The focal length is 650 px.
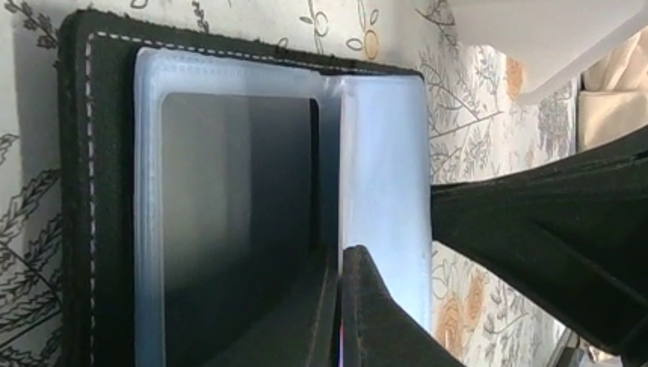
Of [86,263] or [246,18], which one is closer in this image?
[86,263]

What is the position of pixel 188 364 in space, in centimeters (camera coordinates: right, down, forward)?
(-2.4, 3.3, 11.8)

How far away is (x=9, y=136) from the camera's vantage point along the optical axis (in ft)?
0.31

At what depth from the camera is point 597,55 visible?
0.24 metres

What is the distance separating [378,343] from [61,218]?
5.3 cm

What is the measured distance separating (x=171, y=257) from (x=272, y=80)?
0.151 feet

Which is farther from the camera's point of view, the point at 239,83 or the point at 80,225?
the point at 239,83

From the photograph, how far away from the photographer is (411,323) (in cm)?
9.6

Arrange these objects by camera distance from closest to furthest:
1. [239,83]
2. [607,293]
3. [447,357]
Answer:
[447,357] → [239,83] → [607,293]

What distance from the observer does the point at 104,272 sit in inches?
3.98

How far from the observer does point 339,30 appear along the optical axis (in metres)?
0.18

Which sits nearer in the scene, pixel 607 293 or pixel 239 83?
pixel 239 83

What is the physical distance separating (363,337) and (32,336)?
50mm

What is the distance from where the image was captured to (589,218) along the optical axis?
0.668 ft

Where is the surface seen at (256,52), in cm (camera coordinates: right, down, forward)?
(-1.4, -2.8, 13.9)

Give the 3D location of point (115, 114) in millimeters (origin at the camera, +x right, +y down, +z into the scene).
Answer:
(-32, -11, 103)

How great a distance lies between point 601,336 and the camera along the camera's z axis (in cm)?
21.3

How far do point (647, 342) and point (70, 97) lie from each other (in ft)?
0.62

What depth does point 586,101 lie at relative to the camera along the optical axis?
0.60 meters

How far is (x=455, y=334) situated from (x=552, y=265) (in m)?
0.09

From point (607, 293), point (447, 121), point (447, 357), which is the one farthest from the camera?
point (447, 121)

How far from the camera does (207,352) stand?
123mm

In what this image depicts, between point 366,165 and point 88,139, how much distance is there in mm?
94
